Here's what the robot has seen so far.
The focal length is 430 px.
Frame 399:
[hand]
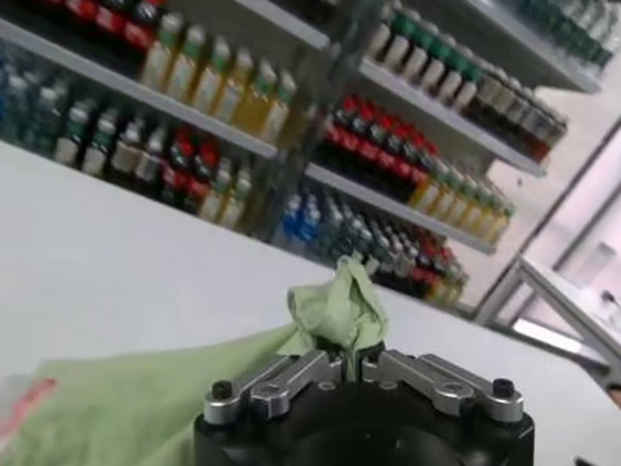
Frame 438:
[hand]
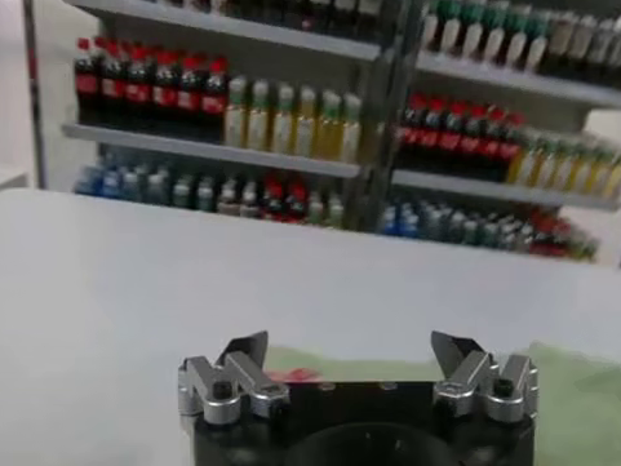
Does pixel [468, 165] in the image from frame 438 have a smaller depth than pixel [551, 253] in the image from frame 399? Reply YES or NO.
YES

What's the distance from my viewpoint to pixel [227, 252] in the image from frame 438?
0.46 m

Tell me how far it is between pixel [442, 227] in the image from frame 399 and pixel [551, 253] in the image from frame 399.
1.48 m

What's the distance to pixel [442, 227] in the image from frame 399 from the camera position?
1.59 m

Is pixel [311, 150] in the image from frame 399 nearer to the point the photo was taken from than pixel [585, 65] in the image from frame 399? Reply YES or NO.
YES

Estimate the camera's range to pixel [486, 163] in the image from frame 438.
1.44 m

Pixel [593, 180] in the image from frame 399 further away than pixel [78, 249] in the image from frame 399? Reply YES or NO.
YES

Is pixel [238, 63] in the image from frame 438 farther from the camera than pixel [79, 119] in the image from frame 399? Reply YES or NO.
YES

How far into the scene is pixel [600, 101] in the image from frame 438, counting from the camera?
1.38 m

